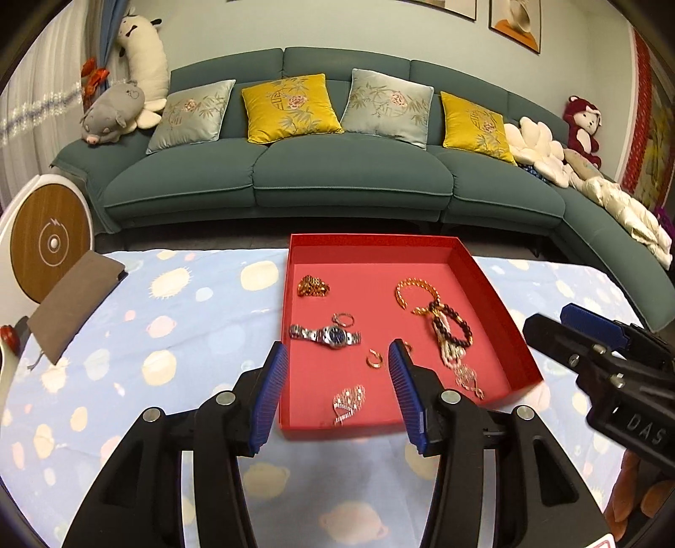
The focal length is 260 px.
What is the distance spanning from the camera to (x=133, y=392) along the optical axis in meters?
0.19

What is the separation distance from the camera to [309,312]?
11.74 inches

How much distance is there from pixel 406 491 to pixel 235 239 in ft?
3.65

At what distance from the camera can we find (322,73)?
1.05 meters

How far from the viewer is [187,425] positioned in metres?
0.07

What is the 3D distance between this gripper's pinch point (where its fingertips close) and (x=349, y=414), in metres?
0.11

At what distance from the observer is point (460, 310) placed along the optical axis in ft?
1.02

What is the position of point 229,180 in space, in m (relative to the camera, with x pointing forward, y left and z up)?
(0.769, 0.365, 0.342)

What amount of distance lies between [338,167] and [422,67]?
1.00m

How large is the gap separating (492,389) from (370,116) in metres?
1.18

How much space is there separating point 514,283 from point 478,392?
0.748ft

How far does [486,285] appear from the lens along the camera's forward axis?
28.5 centimetres

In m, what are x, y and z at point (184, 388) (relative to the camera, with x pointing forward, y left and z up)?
(0.211, 0.153, -0.104)

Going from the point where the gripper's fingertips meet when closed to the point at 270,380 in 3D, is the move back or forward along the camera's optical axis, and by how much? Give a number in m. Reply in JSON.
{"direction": "back", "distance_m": 0.040}

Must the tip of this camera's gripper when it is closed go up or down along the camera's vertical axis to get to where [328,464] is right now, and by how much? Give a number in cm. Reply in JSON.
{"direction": "down", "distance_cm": 11.3}

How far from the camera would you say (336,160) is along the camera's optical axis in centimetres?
80.9

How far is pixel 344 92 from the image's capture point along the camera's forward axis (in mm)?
1065

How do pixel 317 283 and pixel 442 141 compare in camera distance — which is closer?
pixel 317 283

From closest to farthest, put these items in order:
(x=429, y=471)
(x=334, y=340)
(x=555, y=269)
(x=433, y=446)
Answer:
(x=433, y=446)
(x=429, y=471)
(x=334, y=340)
(x=555, y=269)

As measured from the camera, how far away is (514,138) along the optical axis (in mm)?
1072

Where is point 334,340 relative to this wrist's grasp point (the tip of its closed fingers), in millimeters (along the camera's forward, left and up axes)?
(127, 4, -22)

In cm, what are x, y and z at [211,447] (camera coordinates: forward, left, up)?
(5.4, 3.4, -4.4)

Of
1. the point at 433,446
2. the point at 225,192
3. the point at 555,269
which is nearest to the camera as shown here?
the point at 433,446

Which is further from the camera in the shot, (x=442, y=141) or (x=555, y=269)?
(x=442, y=141)

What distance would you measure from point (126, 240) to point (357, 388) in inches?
56.91

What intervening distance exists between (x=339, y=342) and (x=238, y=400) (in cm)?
18.9

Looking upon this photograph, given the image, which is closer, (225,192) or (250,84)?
(225,192)
